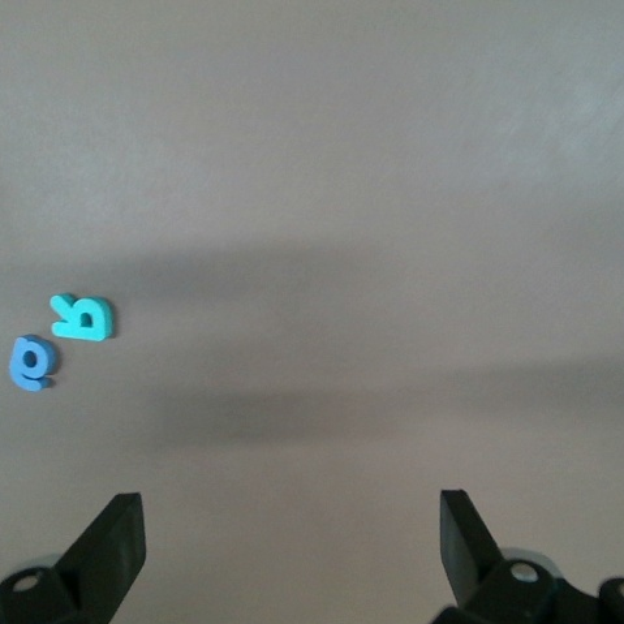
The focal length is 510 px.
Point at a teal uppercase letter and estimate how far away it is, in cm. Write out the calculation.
Location: (86, 318)
Edges: (57, 314), (112, 320)
Apparent size = √((112 − 57)² + (320 − 314)²) = 55 px
True size ≈ 3.3 cm
Depth = focal length × true size ÷ apparent size = 510 × 3.3 ÷ 55 = 30.6 cm
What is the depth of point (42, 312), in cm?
30.9
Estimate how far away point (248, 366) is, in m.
0.299
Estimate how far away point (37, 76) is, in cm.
27.7
